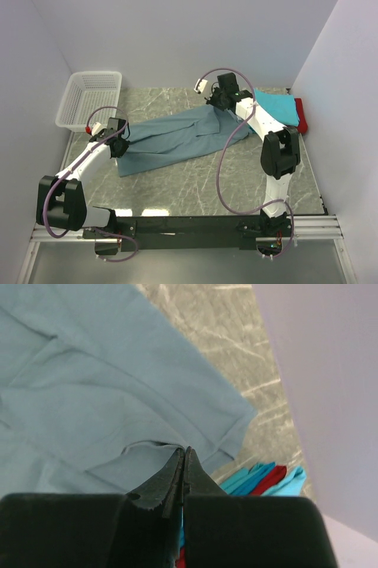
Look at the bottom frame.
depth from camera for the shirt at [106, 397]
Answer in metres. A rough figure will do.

From the lens, the shirt at [106, 397] is about 0.25 m away.

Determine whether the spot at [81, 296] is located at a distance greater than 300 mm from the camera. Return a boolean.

false

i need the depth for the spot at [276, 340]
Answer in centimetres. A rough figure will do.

The estimated depth of the spot at [276, 340] from the camera is 35 cm.

